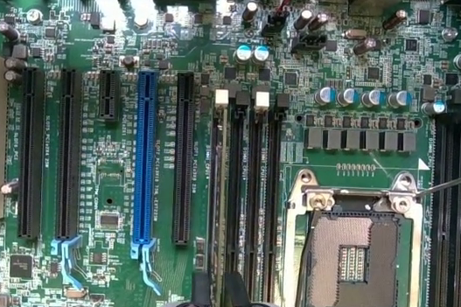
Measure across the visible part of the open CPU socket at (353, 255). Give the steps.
Actual span ~ 7.8 cm
Edges: (282, 254), (420, 257)
Apparent span = sqrt((420 - 282)**2 + (257 - 254)**2) = 138 px
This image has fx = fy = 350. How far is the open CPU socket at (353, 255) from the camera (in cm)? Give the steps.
Depth = focal length * actual span / apparent span = 350 * 7.8 / 138 = 19.8 cm
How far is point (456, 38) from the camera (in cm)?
19.1
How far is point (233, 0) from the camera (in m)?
0.19
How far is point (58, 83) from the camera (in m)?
0.19
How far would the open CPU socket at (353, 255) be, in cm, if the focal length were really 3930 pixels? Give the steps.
Depth = focal length * actual span / apparent span = 3930 * 7.8 / 138 = 222.1 cm
